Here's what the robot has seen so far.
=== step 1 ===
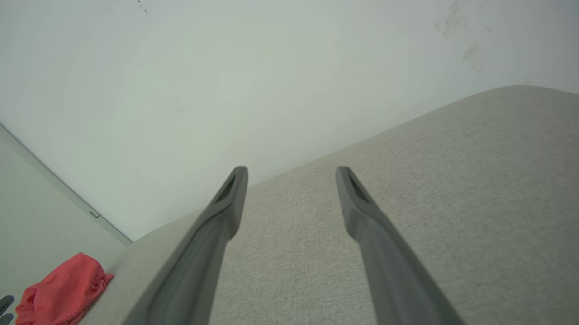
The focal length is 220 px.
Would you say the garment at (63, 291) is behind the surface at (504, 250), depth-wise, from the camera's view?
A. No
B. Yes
B
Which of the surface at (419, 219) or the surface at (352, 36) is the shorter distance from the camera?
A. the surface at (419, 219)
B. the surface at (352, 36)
A
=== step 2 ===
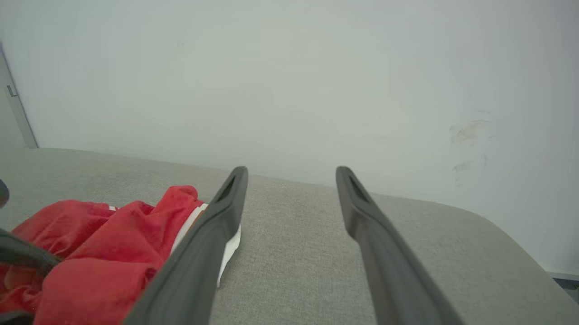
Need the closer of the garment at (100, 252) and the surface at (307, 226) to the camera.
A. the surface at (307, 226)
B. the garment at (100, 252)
B
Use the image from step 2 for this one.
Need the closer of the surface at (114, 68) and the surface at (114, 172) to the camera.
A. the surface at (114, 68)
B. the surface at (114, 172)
B
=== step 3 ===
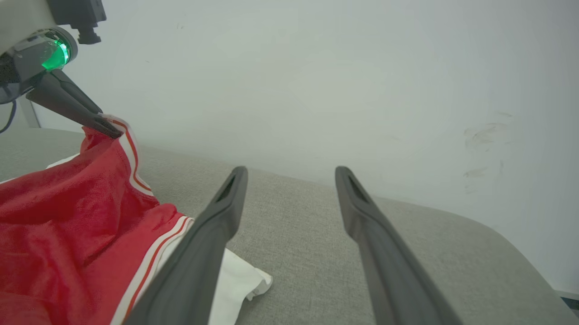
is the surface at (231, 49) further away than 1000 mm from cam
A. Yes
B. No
B
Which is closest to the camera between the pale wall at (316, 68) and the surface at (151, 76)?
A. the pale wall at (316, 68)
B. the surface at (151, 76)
A
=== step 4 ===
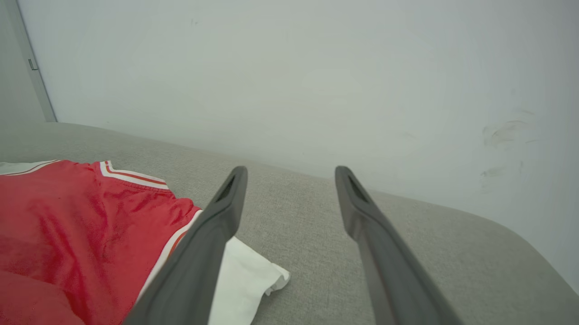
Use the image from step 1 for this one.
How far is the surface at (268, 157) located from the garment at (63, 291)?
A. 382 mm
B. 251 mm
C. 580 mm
C
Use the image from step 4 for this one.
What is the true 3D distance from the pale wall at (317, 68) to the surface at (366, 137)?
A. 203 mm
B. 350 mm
A
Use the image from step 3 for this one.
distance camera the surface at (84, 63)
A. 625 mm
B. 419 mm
A
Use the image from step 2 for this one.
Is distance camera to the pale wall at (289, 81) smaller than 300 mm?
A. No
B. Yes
A
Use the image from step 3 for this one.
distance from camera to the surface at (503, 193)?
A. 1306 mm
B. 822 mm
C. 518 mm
C
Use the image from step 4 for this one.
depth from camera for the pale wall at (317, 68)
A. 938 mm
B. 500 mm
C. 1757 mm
B
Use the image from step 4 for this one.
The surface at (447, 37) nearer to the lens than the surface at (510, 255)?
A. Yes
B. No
B
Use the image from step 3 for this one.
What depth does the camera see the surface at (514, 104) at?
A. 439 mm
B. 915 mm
A
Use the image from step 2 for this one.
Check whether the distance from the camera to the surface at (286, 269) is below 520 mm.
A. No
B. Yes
B
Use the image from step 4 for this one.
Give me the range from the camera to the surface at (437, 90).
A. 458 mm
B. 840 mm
A
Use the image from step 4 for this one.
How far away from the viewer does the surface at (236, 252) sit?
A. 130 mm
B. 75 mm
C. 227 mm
C
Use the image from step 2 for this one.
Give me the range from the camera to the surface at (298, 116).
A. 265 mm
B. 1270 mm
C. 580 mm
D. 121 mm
C
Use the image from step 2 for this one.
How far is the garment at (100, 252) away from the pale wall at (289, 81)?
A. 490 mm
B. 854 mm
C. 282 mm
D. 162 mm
A
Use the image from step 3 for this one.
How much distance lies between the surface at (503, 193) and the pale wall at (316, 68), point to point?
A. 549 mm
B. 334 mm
A
